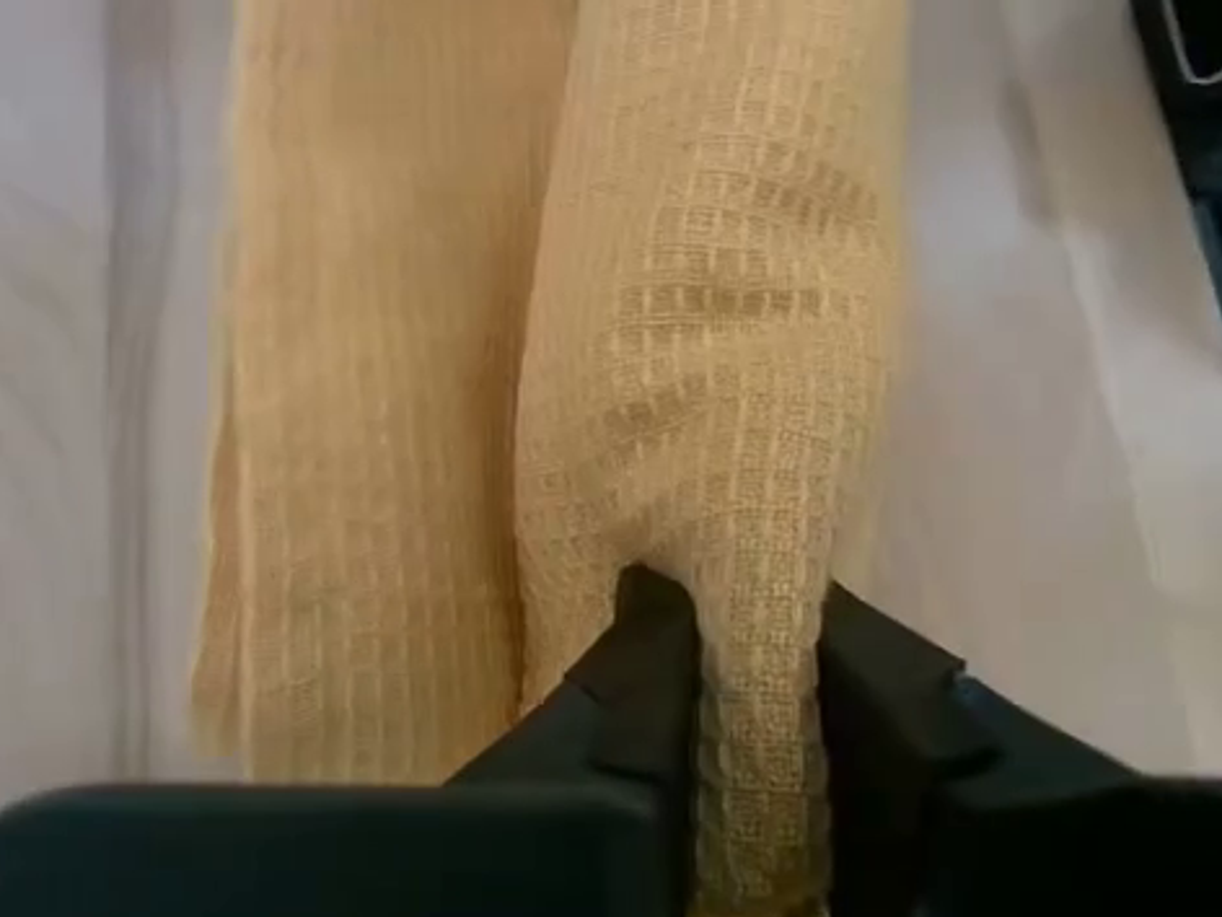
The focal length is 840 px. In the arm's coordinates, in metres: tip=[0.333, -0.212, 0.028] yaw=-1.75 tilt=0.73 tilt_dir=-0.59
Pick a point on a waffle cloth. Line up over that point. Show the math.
Waffle cloth: pixel (563, 244)
Spot straight below the gripper: (635, 653)
Error right in the image: about -0.024 m
Error up in the image: about 0.049 m
Image right, in the arm's axes = (cos(yaw), sin(yaw)) = (cos(-1.75), sin(-1.75)) = (-0.178, -0.984)
Image up, in the arm's axes = (-sin(yaw), cos(yaw)) = (0.984, -0.178)
Move = error right * image right + error up * image up = -0.024 * (-0.178, -0.984) + 0.049 * (0.984, -0.178) = (0.052, 0.015) m
Target = tip + move = (0.333, -0.212) + (0.052, 0.015) = (0.385, -0.197) m
Length of the move = sqrt(0.052^2 + 0.015^2) = 0.054 m
Already lined up (within 0.02 m)? 0.054 >= 0.02, so no
